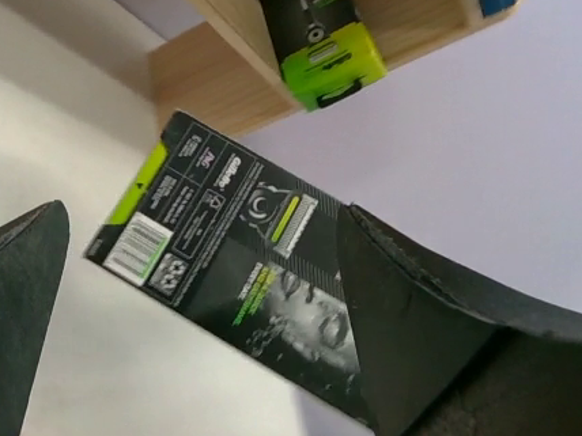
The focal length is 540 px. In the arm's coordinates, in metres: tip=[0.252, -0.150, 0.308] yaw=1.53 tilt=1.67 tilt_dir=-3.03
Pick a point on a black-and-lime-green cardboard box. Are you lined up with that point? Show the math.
Black-and-lime-green cardboard box: pixel (216, 232)
Going straight down, the gripper lands: left of the image
Gap right in the image ~ 0.088 m
Gap up in the image ~ 0.083 m
Image right, in the arm's axes = (cos(yaw), sin(yaw)) = (cos(1.53), sin(1.53)) = (0.041, 0.999)
Image up, in the arm's axes = (-sin(yaw), cos(yaw)) = (-0.999, 0.041)
Move = gap right * image right + gap up * image up = 0.088 * (0.041, 0.999) + 0.083 * (-0.999, 0.041) = (-0.079, 0.091) m
New position = tip + move = (0.252, -0.150) + (-0.079, 0.091) = (0.173, -0.059) m
Distance to move = sqrt((-0.079)**2 + 0.091**2) = 0.121 m
Lined up (within 0.02 m)? 0.121 >= 0.02, so no
